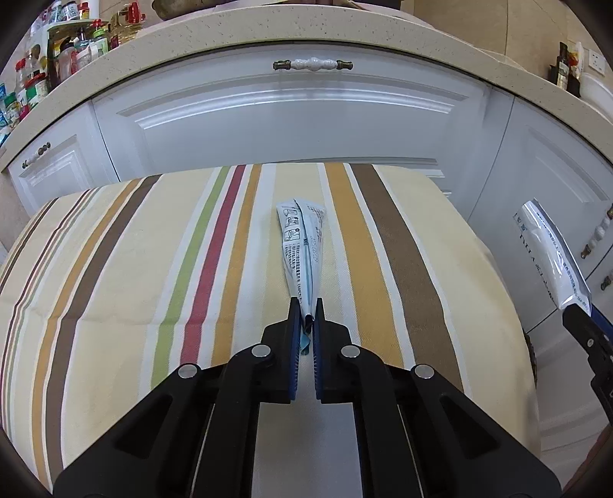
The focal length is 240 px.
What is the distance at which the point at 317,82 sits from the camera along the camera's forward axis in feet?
1.010

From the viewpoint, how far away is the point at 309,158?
40.9 cm

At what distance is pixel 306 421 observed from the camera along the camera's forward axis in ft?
0.321

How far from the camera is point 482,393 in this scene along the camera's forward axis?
9.6 centimetres

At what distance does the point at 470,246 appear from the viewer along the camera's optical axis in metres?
0.182

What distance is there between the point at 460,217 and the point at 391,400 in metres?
0.225

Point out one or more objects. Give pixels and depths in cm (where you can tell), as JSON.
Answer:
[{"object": "beige counter", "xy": [306, 27]}, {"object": "striped tablecloth", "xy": [114, 268], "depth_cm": 16.3}]

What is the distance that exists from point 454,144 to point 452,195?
6.26 inches

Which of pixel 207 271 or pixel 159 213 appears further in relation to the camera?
pixel 159 213

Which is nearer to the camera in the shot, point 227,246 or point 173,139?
point 227,246

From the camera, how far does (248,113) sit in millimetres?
326

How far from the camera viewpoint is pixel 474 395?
9.6cm

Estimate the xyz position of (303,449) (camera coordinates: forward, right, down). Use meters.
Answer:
(0.087, -0.002, 0.101)

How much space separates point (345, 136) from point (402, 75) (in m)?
0.160

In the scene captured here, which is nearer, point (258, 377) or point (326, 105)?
point (258, 377)

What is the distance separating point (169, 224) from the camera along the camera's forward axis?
0.201 m

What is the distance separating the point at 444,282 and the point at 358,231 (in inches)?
3.22

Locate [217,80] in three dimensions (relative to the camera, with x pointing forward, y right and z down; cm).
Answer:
(27.2, -13.7, -25.2)
